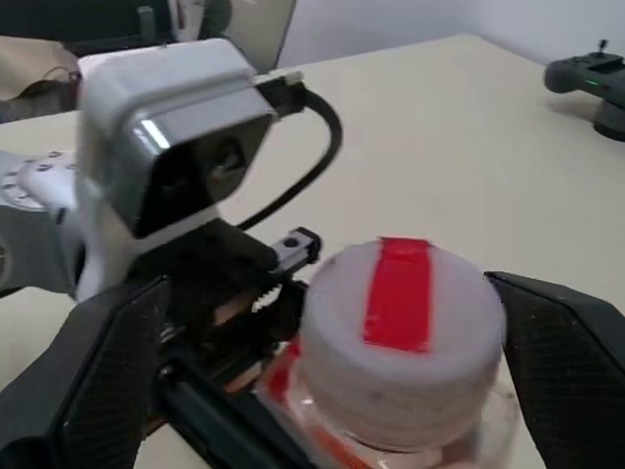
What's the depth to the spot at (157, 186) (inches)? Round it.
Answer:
5
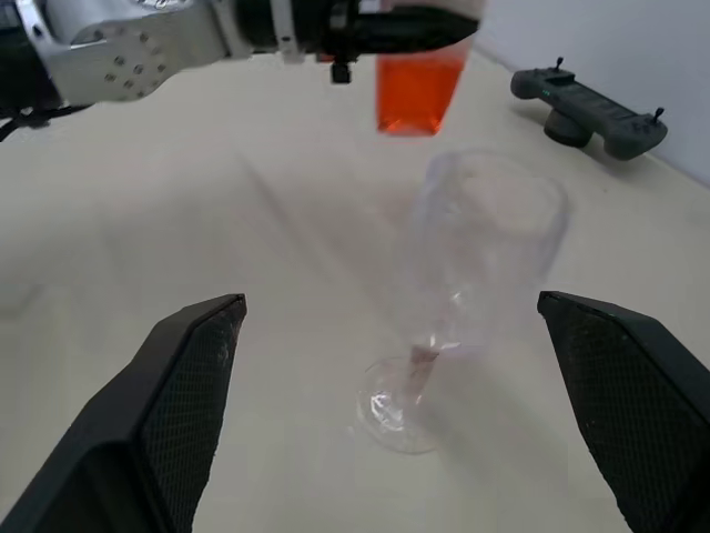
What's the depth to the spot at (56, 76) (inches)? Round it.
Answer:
10
